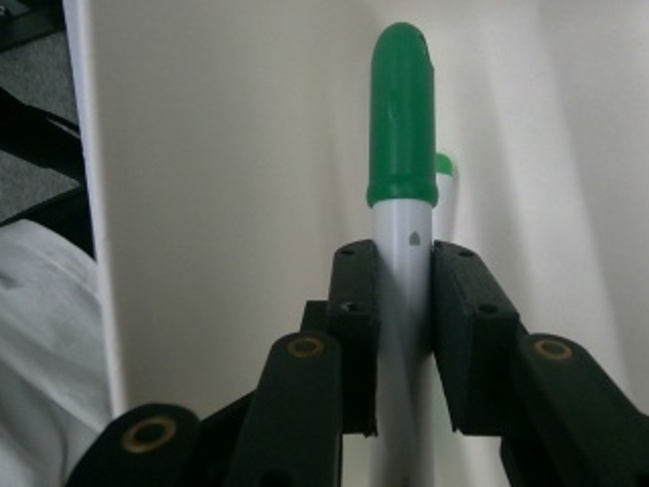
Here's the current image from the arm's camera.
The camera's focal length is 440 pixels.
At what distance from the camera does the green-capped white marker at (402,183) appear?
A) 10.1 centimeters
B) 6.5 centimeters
A
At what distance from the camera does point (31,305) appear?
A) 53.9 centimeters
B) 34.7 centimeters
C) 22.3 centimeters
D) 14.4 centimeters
B
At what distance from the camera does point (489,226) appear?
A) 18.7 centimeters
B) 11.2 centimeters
A
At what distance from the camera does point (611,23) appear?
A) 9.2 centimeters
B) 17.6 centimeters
B
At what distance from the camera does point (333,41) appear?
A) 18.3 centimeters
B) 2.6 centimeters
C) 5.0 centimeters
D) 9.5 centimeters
A
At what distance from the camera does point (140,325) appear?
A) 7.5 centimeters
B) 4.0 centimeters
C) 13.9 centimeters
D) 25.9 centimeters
A
